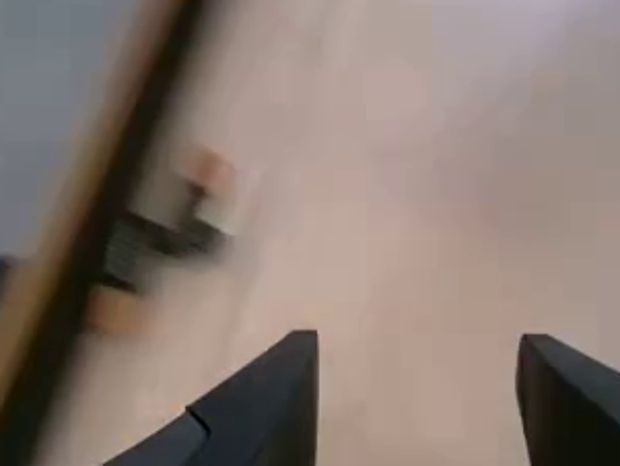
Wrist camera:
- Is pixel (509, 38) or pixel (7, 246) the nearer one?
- pixel (509, 38)
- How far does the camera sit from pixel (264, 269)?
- roughly 11.0 inches
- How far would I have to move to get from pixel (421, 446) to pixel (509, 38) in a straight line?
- roughly 7.6 inches
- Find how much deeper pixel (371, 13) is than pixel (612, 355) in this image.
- roughly 1.9 inches
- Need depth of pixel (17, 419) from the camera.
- roughly 9.9 inches
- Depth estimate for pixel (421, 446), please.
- roughly 10.2 inches
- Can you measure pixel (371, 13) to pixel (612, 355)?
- roughly 7.4 inches
